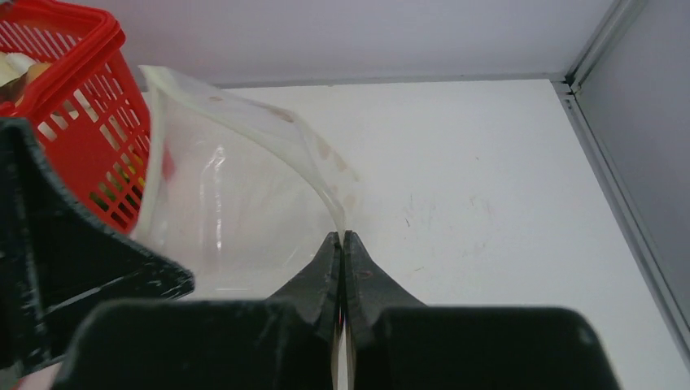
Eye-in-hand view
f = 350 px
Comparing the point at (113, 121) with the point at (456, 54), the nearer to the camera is the point at (113, 121).
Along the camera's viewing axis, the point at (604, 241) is 18.6 inches out.
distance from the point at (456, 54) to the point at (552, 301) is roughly 17.8 inches
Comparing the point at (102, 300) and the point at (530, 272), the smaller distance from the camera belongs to the point at (102, 300).
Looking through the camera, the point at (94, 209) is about 16.6 inches away.
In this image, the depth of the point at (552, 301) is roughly 17.1 inches.
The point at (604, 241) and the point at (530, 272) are 4.8 inches apart.
